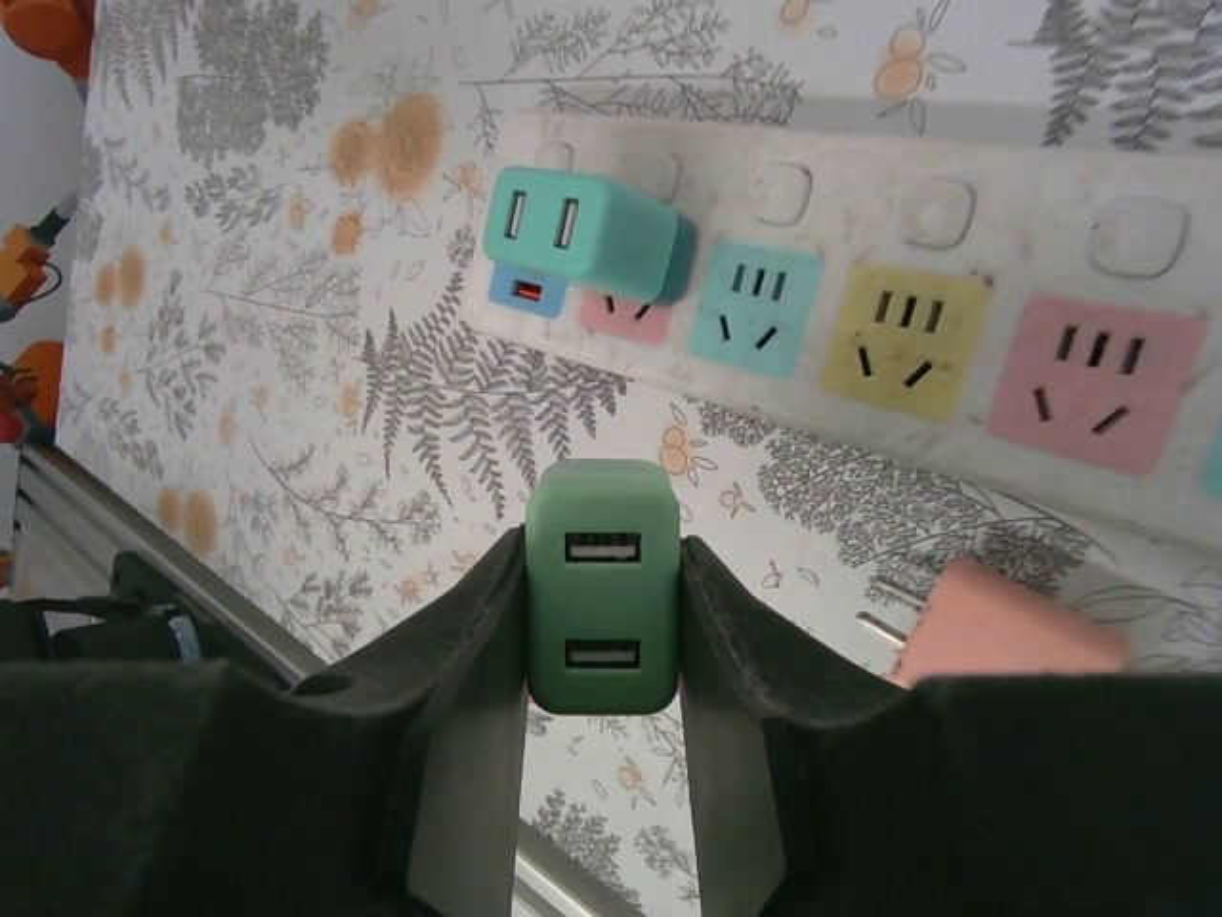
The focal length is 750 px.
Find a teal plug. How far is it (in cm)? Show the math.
Pixel: (600, 516)
Edges: (602, 461), (602, 713)
Size in the image = 713 - 461 = 252 px
Physical size ≈ 4.1 cm
Distance from the camera = focal length × physical size / size in the image = 750 × 4.1 / 252 = 12.2 cm
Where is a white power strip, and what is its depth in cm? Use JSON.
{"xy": [995, 316], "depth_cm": 17.3}
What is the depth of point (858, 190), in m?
0.191
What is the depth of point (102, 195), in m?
0.525
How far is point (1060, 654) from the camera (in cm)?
17.0
